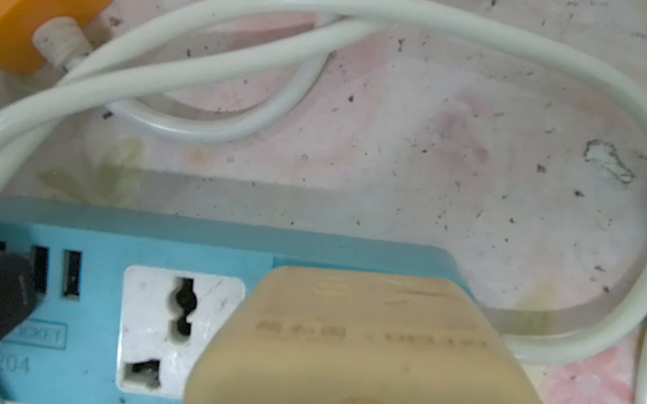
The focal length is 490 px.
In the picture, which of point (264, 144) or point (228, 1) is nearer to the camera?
point (228, 1)

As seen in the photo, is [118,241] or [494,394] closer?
[494,394]

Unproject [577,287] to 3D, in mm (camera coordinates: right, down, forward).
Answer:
(83, 26, 158)

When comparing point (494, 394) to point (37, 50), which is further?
point (37, 50)

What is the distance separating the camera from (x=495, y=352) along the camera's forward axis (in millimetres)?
73

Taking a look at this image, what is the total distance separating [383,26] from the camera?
0.142 meters

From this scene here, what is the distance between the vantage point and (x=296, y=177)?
16.2cm

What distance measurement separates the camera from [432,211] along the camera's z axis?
159 mm

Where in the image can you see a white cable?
(410,7)

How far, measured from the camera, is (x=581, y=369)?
161 millimetres

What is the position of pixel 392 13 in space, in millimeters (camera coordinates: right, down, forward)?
(20, -50, 136)

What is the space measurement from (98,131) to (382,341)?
0.131 metres

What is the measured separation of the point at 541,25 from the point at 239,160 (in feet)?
0.347

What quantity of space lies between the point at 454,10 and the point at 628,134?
0.070 m

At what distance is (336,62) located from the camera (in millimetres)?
156

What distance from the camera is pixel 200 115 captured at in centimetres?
16.2

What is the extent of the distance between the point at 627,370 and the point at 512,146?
0.258ft

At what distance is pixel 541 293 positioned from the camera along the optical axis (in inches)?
6.26
